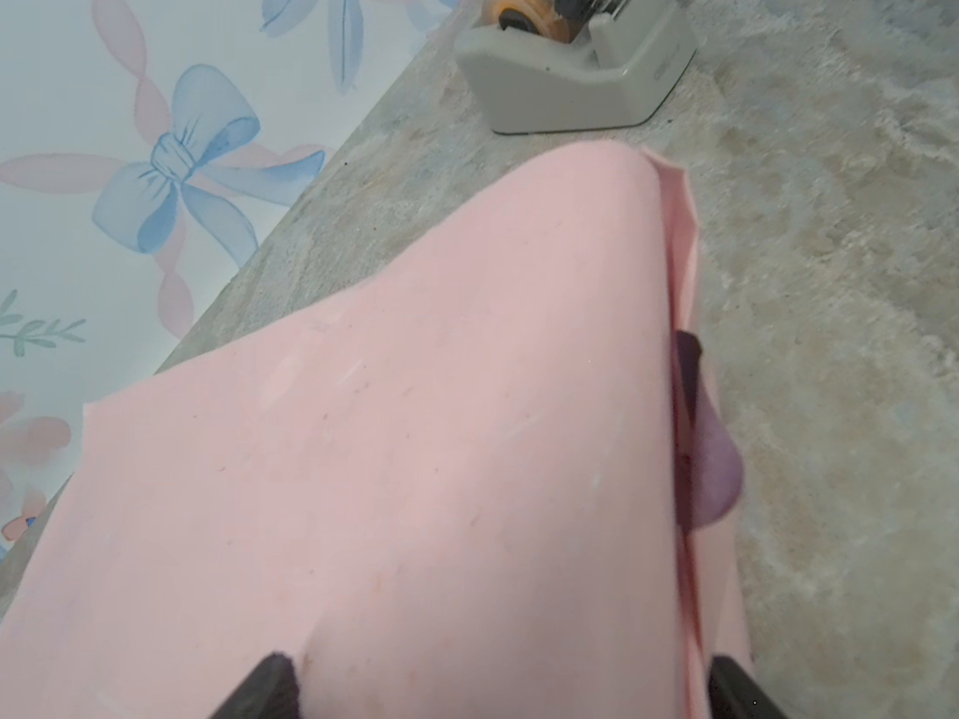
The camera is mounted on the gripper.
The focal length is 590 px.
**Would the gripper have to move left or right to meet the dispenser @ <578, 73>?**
From what I can see, right.

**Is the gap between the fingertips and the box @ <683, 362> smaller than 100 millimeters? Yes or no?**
Yes

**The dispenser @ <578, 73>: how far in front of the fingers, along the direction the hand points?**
The dispenser @ <578, 73>: 9 inches.

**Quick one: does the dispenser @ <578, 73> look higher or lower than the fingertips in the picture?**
The dispenser @ <578, 73> is higher in the picture.

